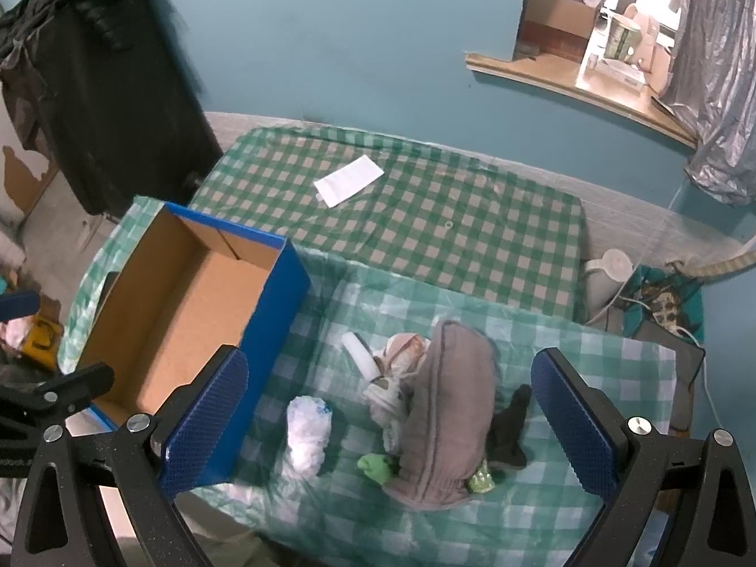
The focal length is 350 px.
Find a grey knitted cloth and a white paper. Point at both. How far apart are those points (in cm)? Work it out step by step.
Grey knitted cloth: pixel (447, 419), depth ≈ 31.5 cm
White paper: pixel (346, 180), depth ≈ 100.6 cm
Offset in the image plane ≈ 41.9 cm
Depth offset = 100.6 - 31.5 = 69.1 cm
Straight-line distance = sqrt(offset in the image plane^2 + depth offset^2) = sqrt(41.9^2 + 69.1^2) = 80.8 cm
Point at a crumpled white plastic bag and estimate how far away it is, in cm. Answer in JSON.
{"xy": [308, 430], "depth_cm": 33.5}
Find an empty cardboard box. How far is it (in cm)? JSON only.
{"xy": [176, 317], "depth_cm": 45.0}
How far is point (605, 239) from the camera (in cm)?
102.1
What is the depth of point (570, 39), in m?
0.65
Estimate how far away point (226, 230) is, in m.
0.41
